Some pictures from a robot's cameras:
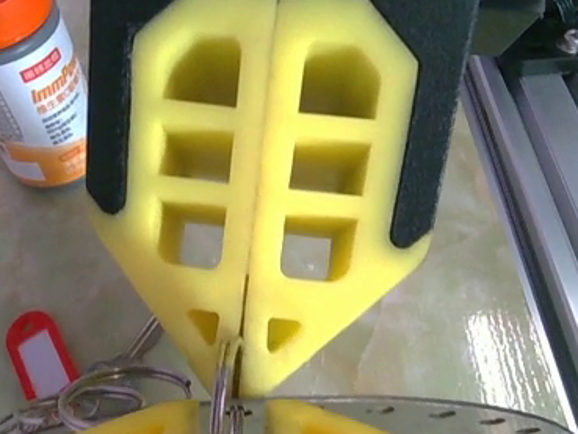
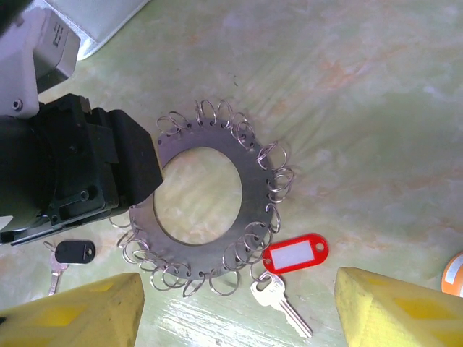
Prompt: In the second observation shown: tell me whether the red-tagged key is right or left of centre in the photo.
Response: Right.

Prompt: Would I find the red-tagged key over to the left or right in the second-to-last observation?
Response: Left.

